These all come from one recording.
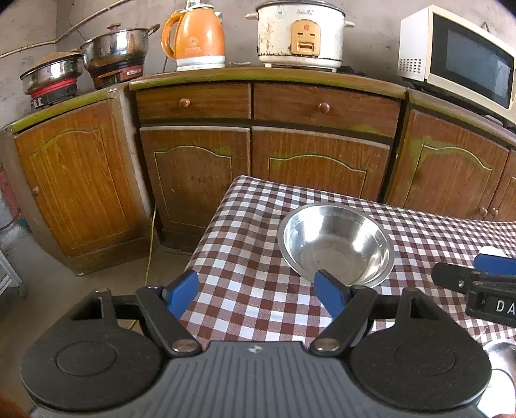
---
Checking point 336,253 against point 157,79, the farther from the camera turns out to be point 157,79.
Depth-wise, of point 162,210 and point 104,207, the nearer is point 104,207.
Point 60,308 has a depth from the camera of 26.8 inches.
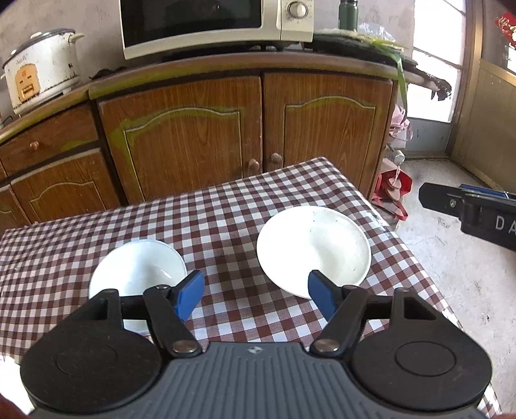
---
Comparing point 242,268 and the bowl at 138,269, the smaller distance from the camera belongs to the bowl at 138,269.
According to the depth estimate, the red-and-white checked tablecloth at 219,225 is 15.7 inches from the camera.
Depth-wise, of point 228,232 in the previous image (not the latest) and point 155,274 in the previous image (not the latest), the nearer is point 228,232 in the previous image (not the latest).
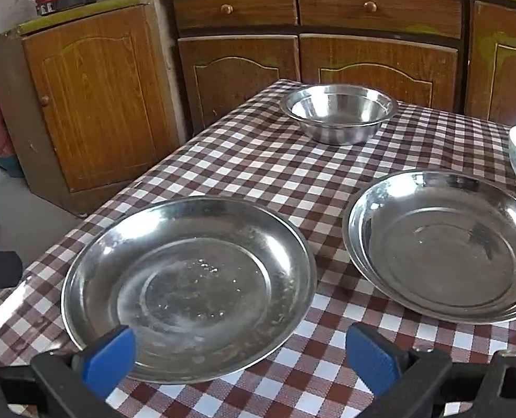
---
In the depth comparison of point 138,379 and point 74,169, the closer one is point 138,379.
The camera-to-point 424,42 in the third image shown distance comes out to 27.8 inches.
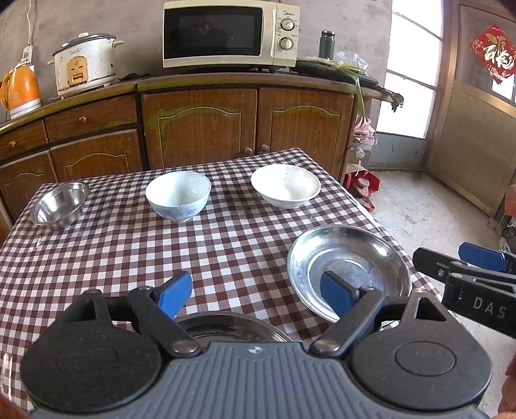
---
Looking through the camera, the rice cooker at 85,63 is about 21.6 inches away.
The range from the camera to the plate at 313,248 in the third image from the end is 13.9 inches.
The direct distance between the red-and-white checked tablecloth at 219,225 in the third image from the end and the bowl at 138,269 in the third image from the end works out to 6.1 inches.
